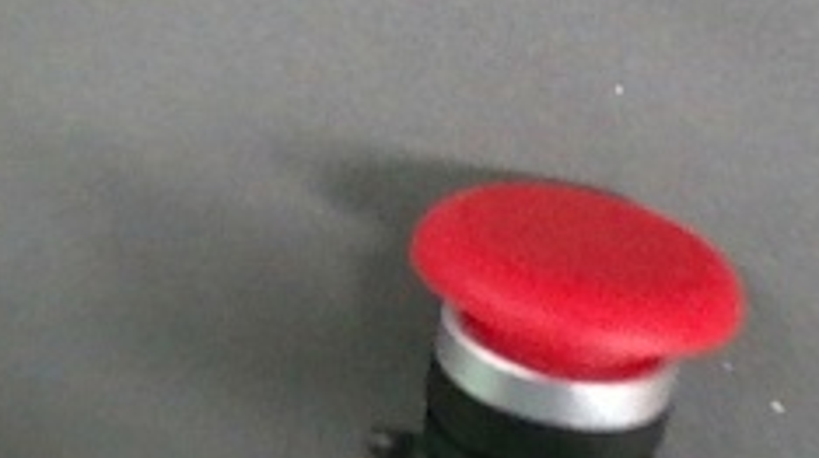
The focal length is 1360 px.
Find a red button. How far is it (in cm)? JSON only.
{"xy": [568, 277], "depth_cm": 15.9}
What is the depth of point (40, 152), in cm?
17.5
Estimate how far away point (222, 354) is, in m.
0.18
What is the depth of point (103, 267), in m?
0.18
